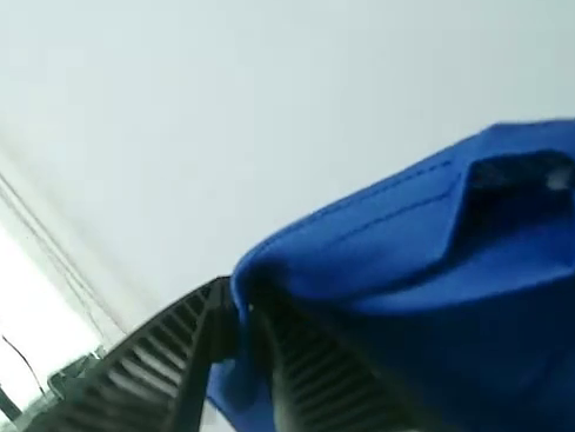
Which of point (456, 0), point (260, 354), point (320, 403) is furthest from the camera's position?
point (456, 0)

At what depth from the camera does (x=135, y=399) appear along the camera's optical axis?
0.089 m

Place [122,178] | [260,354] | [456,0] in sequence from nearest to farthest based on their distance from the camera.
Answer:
[260,354], [456,0], [122,178]

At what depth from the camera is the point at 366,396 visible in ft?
0.302

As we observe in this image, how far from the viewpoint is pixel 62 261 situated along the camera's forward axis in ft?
2.148

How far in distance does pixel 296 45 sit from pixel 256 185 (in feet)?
0.518

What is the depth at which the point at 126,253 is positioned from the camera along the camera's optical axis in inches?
25.24

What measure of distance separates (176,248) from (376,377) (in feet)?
1.819

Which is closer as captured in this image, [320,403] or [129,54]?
[320,403]

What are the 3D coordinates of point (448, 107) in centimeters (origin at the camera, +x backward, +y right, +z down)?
(-55.2, 16.6, -11.2)

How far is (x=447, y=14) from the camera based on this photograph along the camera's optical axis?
1.746 feet

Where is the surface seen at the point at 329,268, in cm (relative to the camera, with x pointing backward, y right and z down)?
(-13.0, 1.0, 1.3)

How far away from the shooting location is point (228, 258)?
62.3cm

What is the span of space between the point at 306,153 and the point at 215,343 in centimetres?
47.5

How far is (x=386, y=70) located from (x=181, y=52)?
222 mm

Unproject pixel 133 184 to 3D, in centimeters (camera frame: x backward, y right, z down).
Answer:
(-61.9, -18.1, -3.7)

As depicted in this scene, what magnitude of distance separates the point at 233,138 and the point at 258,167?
4.3cm

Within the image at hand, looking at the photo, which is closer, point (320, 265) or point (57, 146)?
point (320, 265)

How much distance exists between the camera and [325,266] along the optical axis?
13.0 centimetres

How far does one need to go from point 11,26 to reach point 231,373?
2.001ft

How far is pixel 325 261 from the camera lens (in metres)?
0.129

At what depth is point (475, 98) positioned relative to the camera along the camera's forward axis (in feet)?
1.792

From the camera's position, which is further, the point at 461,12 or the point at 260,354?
the point at 461,12
